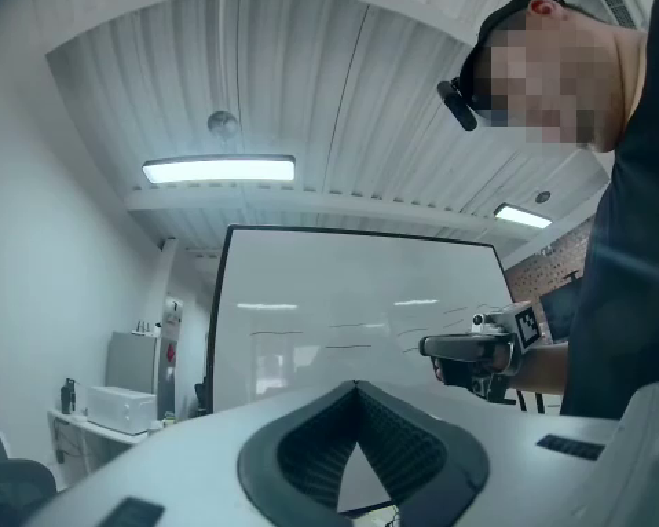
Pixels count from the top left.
The spot at (x=244, y=337) is how far from the camera, in cm? Leave out the unit. 54.9
Please tell me the depth of the whiteboard at (x=346, y=319) as seen from the camera. (Unit: cm) Leave out the unit. 61.1
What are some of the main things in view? A person in a dark top and cap, a whiteboard, a hand-held device, a white microwave-like box, a grey fridge-like cabinet and ceiling lights are in view.
Is the spot at (x=337, y=285) at a shallower depth than the spot at (x=189, y=317)? (Y/N) Y
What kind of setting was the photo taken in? It was taken indoors, in a room with white walls and a ridged white ceiling.
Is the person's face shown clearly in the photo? No, the face is hidden by a blocky pixelated blur.
